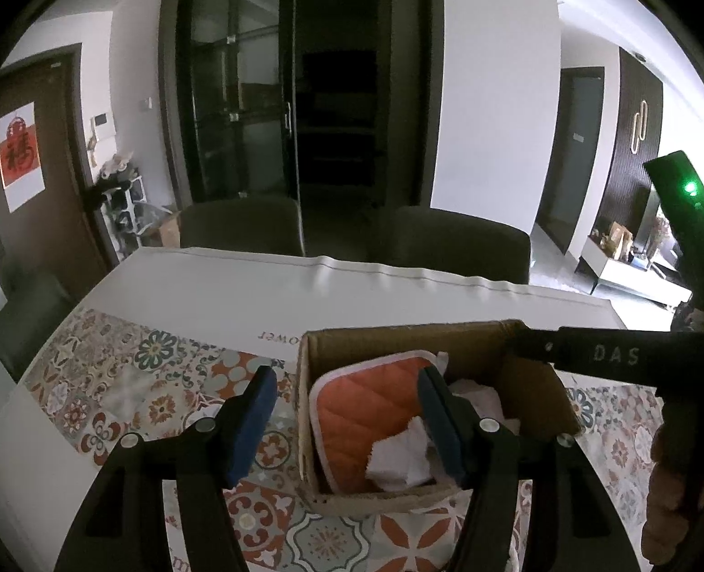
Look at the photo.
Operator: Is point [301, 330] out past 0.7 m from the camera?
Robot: No
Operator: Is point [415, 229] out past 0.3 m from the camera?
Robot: Yes
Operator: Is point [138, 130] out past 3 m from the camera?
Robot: No
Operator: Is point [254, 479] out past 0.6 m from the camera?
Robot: No
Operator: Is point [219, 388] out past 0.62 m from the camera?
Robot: No
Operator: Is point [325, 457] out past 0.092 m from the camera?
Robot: Yes
